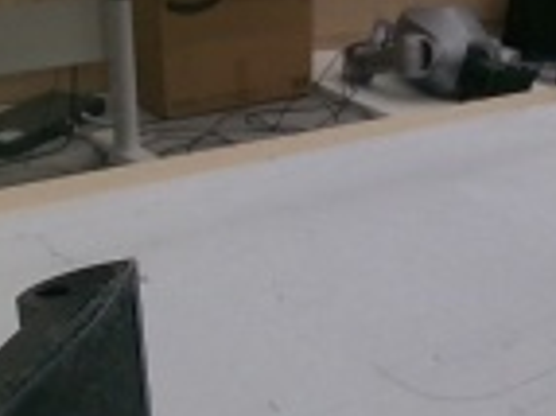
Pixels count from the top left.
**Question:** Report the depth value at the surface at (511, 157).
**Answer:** 19.5 inches

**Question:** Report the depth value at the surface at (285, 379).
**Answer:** 11.5 inches

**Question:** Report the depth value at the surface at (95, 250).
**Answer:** 14.9 inches

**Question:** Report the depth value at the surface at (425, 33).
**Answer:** 100.9 inches

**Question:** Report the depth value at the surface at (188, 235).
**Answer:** 15.5 inches

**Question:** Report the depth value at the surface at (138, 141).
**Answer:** 82.9 inches

